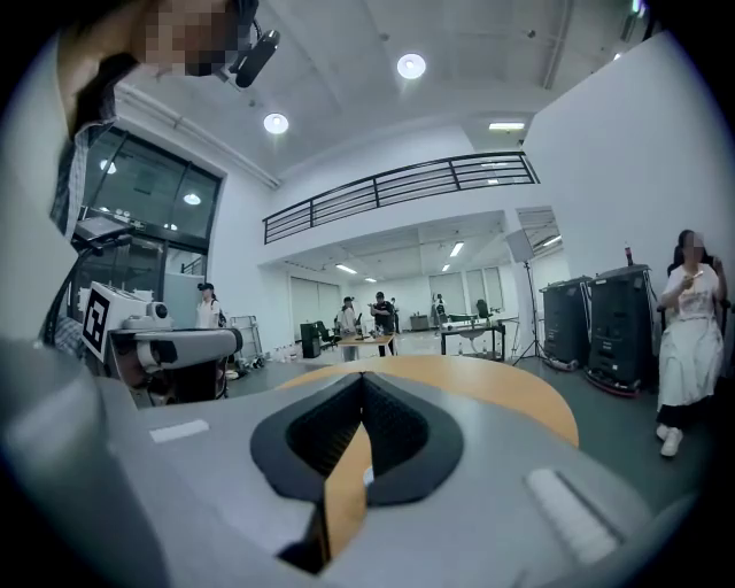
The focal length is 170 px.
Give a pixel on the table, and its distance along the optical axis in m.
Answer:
(494, 391), 0.415 m

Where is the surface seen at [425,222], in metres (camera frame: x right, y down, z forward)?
(0.863, -0.998, 2.386)

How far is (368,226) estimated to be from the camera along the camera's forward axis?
2680 millimetres

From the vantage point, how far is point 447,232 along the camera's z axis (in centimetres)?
316.2

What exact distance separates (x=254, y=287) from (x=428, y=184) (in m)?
4.020

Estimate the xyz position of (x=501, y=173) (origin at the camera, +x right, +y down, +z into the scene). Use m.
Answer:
(2.255, -1.947, 2.146)

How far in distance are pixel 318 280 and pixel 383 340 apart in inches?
139.01

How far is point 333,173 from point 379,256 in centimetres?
214.6

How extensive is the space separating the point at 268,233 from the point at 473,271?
6.122 metres

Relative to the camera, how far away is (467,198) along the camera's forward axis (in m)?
2.169

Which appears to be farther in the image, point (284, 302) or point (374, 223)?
point (284, 302)

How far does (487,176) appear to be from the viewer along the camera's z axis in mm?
2229

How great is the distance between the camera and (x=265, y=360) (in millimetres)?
3352

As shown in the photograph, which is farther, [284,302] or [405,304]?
[405,304]

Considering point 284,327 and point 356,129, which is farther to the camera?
point 284,327

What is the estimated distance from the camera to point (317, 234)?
3013 mm

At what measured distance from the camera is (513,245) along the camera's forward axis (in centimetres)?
164.0

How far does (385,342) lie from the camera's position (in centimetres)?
262.3
